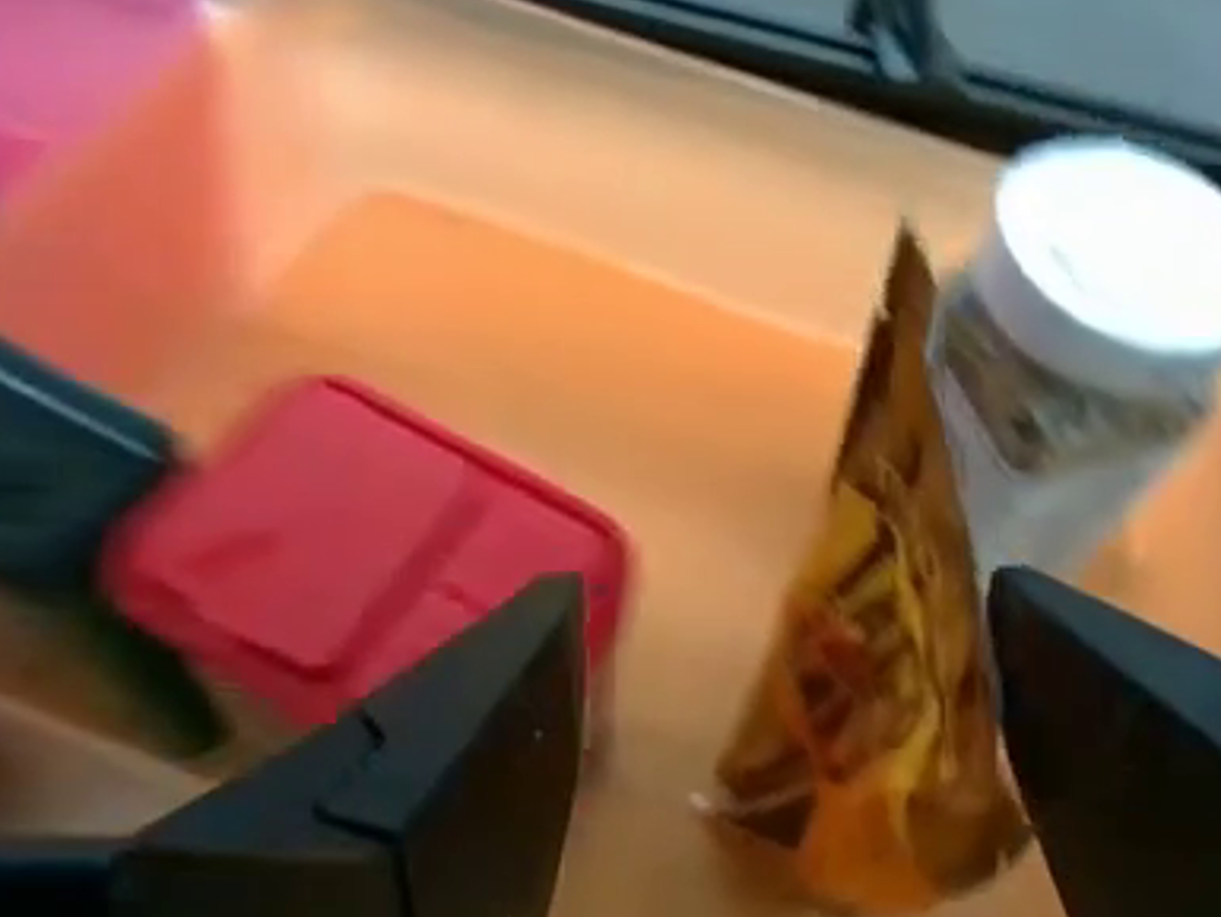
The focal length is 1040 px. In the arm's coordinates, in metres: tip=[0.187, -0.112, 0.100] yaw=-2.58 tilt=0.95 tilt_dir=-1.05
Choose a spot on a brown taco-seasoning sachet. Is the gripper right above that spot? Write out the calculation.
Brown taco-seasoning sachet: pixel (867, 804)
Where the gripper would land: (724, 870)
Error right in the image ~ 0.016 m
Error up in the image ~ -0.003 m
Image right, in the arm's axes = (cos(yaw), sin(yaw)) = (cos(-2.58), sin(-2.58)) = (-0.846, -0.533)
Image up, in the arm's axes = (-sin(yaw), cos(yaw)) = (0.533, -0.846)
Move = error right * image right + error up * image up = 0.016 * (-0.846, -0.533) + (-0.003) * (0.533, -0.846) = (-0.015, -0.006) m
Target = tip + move = (0.187, -0.112) + (-0.015, -0.006) = (0.172, -0.118) m
Distance to move = sqrt((-0.015)**2 + (-0.006)**2) = 0.016 m
Lined up (within 0.02 m)? 0.016 < 0.02, so yes
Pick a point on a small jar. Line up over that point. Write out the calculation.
Small jar: pixel (1108, 303)
Where the gripper would land: (724, 870)
Error right in the image ~ 0.049 m
Error up in the image ~ 0.060 m
Image right, in the arm's axes = (cos(yaw), sin(yaw)) = (cos(-2.58), sin(-2.58)) = (-0.846, -0.533)
Image up, in the arm's axes = (-sin(yaw), cos(yaw)) = (0.533, -0.846)
Move = error right * image right + error up * image up = 0.049 * (-0.846, -0.533) + 0.060 * (0.533, -0.846) = (-0.009, -0.077) m
Target = tip + move = (0.187, -0.112) + (-0.009, -0.077) = (0.178, -0.189) m
Distance to move = sqrt((-0.009)**2 + (-0.077)**2) = 0.078 m
Lined up before moving (within 0.02 m)? 0.078 >= 0.02, so no
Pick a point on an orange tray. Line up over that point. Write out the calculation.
Orange tray: pixel (439, 198)
Where the gripper would land: (724, 870)
Error right in the image ~ -0.084 m
Error up in the image ~ 0.182 m
Image right, in the arm's axes = (cos(yaw), sin(yaw)) = (cos(-2.58), sin(-2.58)) = (-0.846, -0.533)
Image up, in the arm's axes = (-sin(yaw), cos(yaw)) = (0.533, -0.846)
Move = error right * image right + error up * image up = -0.084 * (-0.846, -0.533) + 0.182 * (0.533, -0.846) = (0.168, -0.109) m
Target = tip + move = (0.187, -0.112) + (0.168, -0.109) = (0.355, -0.221) m
Distance to move = sqrt(0.168**2 + (-0.109)**2) = 0.200 m
Lined up before moving (within 0.02 m)? 0.200 >= 0.02, so no
